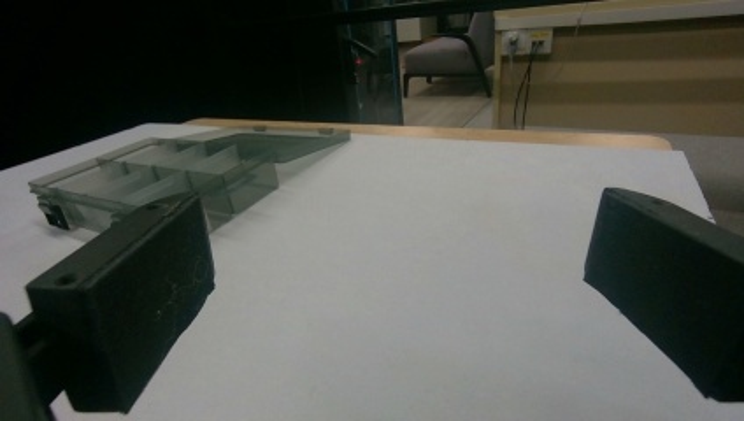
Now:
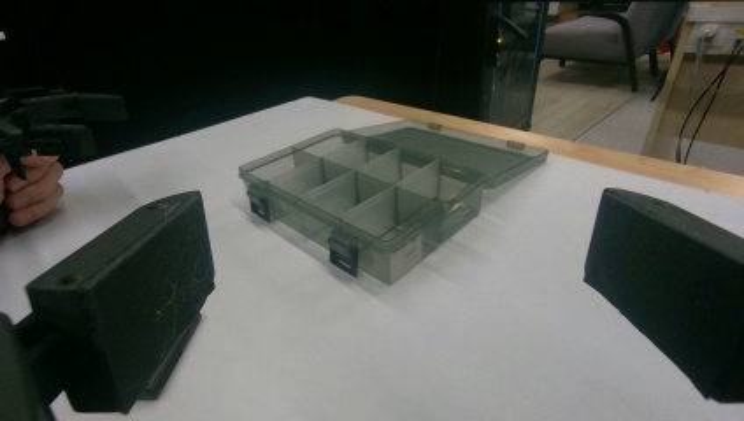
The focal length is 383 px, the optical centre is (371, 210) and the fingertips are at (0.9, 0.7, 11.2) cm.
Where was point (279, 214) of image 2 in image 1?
[80, 221]
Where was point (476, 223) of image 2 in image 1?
[274, 195]
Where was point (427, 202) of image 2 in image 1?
[213, 178]
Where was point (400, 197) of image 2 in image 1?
[193, 180]
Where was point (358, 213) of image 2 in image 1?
[144, 196]
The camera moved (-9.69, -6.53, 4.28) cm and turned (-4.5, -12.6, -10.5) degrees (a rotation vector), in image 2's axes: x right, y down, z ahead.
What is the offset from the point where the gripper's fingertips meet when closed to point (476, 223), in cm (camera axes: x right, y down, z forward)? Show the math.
In image 1: (274, 195)
Lens distortion: small
With the camera's turn undone = (274, 195) rotated by (4.5, 12.6, 10.5) degrees = (366, 156)
Disparity in x = 366 − 476 = -110 px
Pixels from centre = 366 − 371 = -5 px
Depth = (focal length × move right − pixels from centre × move ahead) / disparity = (383 × (-9.69) − (-5) × 4.28) / (-110) = (-3711.27 − (-21.4)) / (-110) = -3689.87 / (-110) = 33.5 cm
Right of the camera = (x − centre x) × depth / focal length = (476 − 371) × 33.5 / 383 = 9.2 cm
Down from the camera = (y − centre y) × depth / focal length = (223 − 210) × 33.5 / 383 = 1.1 cm
From the fingertips = (right, down, depth) − fingertips = (9.2, 1.1, 33.5) − (0.9, 0.7, 11.2) = (8.3, 0.4, 22.3) cm
Would the fingertips close on that exact spot? no
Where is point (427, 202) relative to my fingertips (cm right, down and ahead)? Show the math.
In image 1: (213, 178)
Lens distortion: small
With the camera's turn undone = (213, 178) rotated by (4.5, 12.6, 10.5) degrees = (314, 131)
Disparity in x = 314 − 427 = -113 px
Pixels from centre = 314 − 371 = -57 px
Depth = (focal length × move right − pixels from centre × move ahead) / disparity = (383 × (-9.69) − (-57) × 4.28) / (-113) = (-3711.27 − (-243.96)) / (-113) = -3467.31 / (-113) = 30.7 cm
Right of the camera = (x − centre x) × depth / focal length = (427 − 371) × 30.7 / 383 = 4.5 cm
Down from the camera = (y − centre y) × depth / focal length = (202 − 210) × 30.7 / 383 = -0.6 cm
From the fingertips = (right, down, depth) − fingertips = (4.5, -0.6, 30.7) − (0.9, 0.7, 11.2) = (3.6, -1.3, 19.5) cm
Would the fingertips close on that exact spot? no
